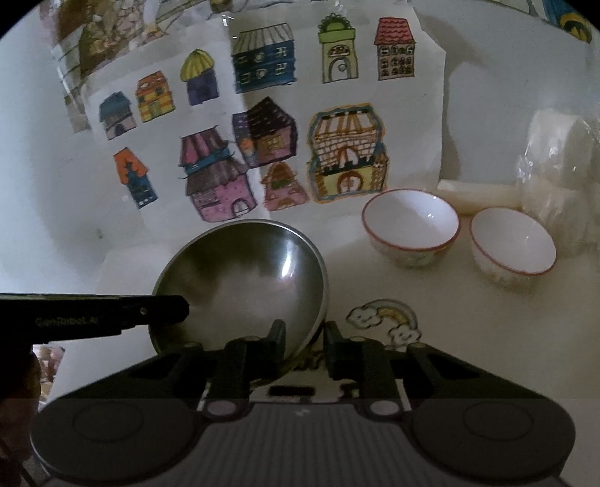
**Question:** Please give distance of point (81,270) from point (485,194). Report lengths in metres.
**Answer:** 0.620 m.

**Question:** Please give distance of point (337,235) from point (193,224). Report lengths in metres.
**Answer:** 0.173 m.

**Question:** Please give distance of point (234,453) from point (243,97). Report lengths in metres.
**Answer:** 0.257 m.

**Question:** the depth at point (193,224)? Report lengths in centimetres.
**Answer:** 31.8 cm.

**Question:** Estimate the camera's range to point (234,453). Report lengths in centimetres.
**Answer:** 4.0 cm.

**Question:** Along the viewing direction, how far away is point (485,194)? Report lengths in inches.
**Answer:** 10.0 in.

